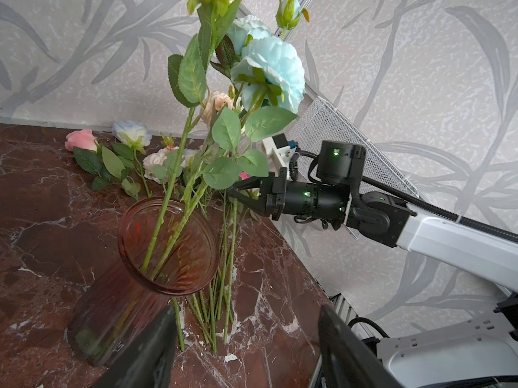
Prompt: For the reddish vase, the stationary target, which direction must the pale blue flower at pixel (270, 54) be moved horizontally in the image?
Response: Left

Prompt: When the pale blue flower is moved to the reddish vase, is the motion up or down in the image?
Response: Down

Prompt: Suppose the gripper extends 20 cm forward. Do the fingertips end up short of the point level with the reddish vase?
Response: No

